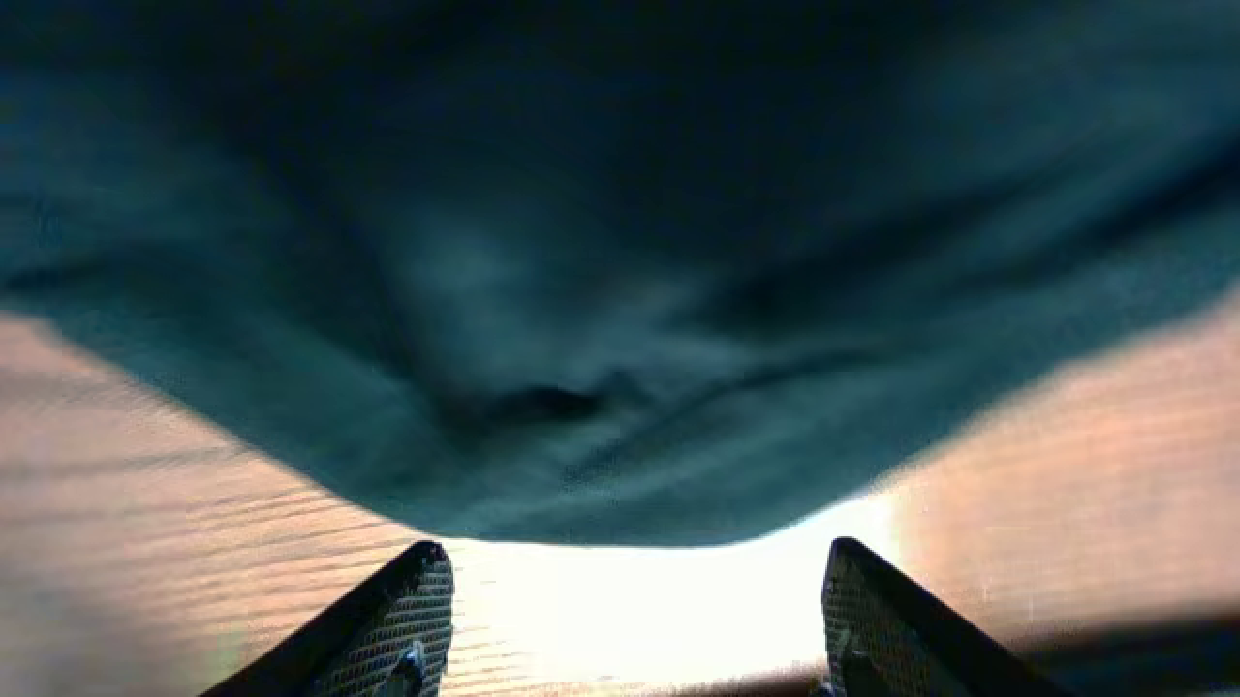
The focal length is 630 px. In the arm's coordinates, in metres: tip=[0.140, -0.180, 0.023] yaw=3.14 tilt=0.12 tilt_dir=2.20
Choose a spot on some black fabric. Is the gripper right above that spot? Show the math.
Black fabric: pixel (591, 264)
Spot straight below the gripper: (609, 438)
Error right in the picture ≈ -0.002 m
Error up in the picture ≈ 0.036 m
Picture right, in the arm's axes = (cos(yaw), sin(yaw)) = (cos(3.14), sin(3.14)) = (-1.000, 0.002)
Picture up, in the arm's axes = (-sin(yaw), cos(yaw)) = (-0.002, -1.000)
Move = error right × picture right + error up × picture up = -0.002 × (-1.000, 0.002) + 0.036 × (-0.002, -1.000) = (0.002, -0.036) m
Target = tip + move = (0.140, -0.180) + (0.002, -0.036) = (0.142, -0.216) m
Length of the move = √(0.002² + (-0.036)²) = 0.036 m
Lined up (within 0.02 m)? 0.036 ≥ 0.02, so no
